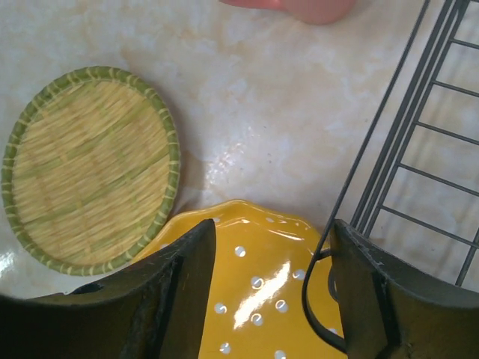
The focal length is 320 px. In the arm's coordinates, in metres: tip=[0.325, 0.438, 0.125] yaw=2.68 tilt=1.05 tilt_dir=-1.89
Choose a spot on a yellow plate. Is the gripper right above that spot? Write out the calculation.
Yellow plate: at (256, 324)
Going straight down, the gripper lands at: (300, 229)
Error right in the picture ≈ -0.035 m
Error up in the picture ≈ -0.070 m
Picture right, in the arm's axes = (cos(yaw), sin(yaw)) = (cos(2.68), sin(2.68)) = (-0.895, 0.445)
Picture up, in the arm's axes = (-sin(yaw), cos(yaw)) = (-0.445, -0.895)
Move = error right × picture right + error up × picture up = -0.035 × (-0.895, 0.445) + (-0.070) × (-0.445, -0.895) = (0.062, 0.047) m
Target = tip + move = (0.325, 0.438) + (0.062, 0.047) = (0.387, 0.485) m
Length of the move = √(0.062² + 0.047²) = 0.078 m
Lined up (within 0.02 m)? 0.078 ≥ 0.02, so no
